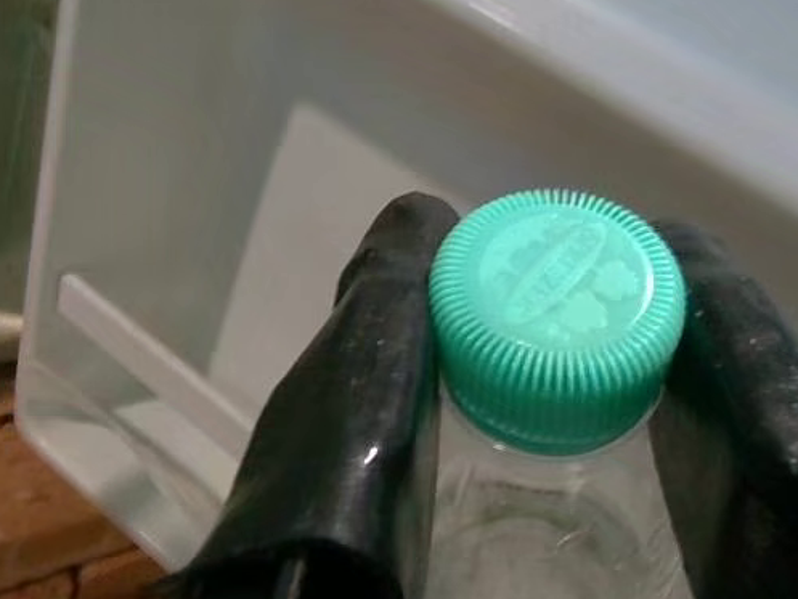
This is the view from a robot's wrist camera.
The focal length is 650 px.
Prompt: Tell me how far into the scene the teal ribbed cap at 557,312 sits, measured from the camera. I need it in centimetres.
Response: 7.2

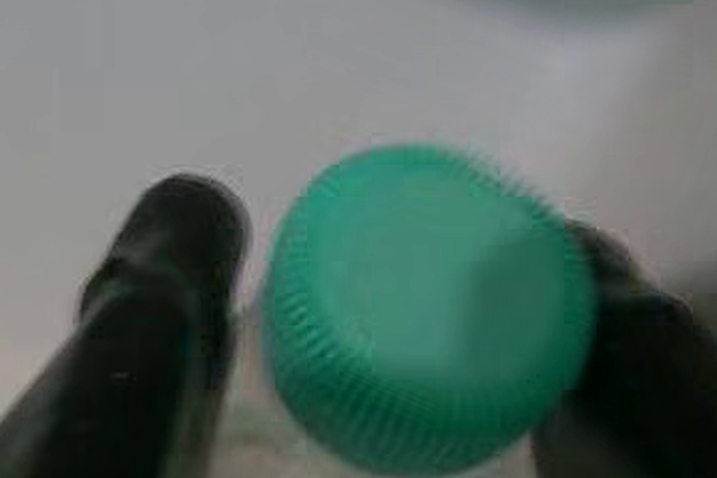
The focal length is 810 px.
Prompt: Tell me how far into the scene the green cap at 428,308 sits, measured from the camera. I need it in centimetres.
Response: 7.5

